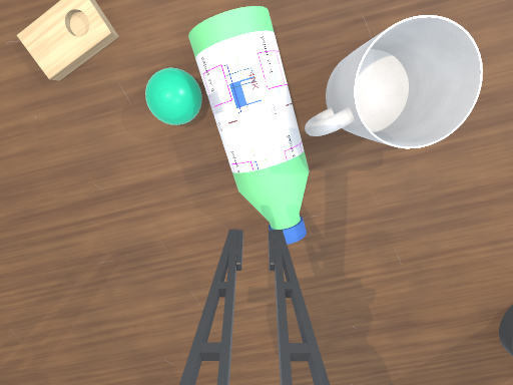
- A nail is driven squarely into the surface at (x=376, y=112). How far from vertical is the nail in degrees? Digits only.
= 0
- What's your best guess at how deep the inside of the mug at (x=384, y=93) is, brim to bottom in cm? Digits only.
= 8.3
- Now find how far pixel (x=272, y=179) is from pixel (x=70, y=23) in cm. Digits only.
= 20.2
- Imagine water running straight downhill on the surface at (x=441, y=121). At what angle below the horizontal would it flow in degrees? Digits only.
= 90
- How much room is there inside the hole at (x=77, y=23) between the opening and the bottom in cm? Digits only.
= 0.6
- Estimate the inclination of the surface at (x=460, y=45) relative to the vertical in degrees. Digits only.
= 0
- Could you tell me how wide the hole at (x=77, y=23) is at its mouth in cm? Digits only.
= 1.9
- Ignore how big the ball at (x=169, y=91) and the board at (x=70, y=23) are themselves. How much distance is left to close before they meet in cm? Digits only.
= 4.7
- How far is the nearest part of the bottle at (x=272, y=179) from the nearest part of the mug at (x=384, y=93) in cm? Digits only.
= 0.5
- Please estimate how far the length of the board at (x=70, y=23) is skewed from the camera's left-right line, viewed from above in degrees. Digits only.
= 31
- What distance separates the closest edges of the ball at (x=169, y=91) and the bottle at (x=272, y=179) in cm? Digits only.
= 0.6
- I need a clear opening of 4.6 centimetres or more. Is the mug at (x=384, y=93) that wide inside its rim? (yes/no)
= Yes
